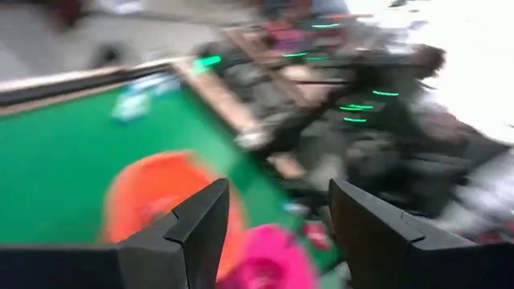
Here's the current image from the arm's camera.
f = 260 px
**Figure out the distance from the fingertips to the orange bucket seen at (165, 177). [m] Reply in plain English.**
The orange bucket is located 0.284 m from the end effector's fingertips.

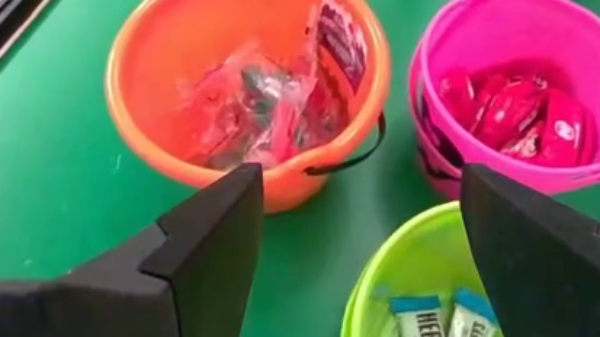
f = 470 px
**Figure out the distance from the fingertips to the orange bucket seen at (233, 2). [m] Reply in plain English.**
The orange bucket seen at (233, 2) is located 0.257 m from the end effector's fingertips.

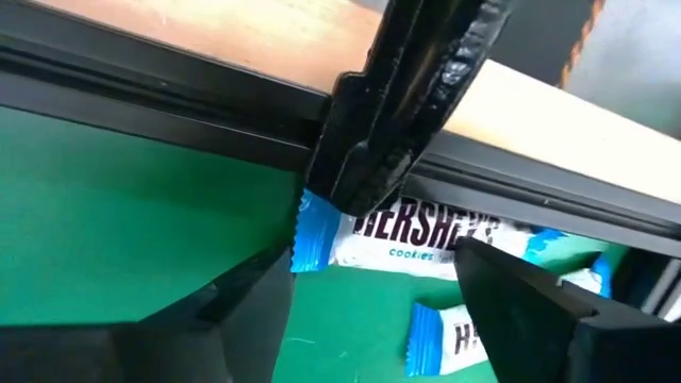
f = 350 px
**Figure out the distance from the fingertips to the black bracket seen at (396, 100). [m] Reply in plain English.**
The black bracket seen at (396, 100) is located 0.054 m from the end effector's fingertips.

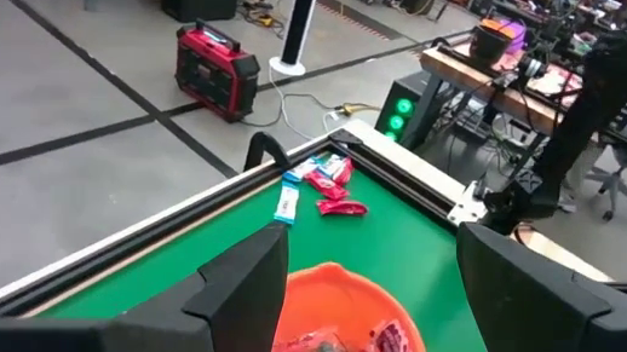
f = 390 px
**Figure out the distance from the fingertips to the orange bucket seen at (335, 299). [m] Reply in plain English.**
The orange bucket seen at (335, 299) is located 0.329 m from the end effector's fingertips.

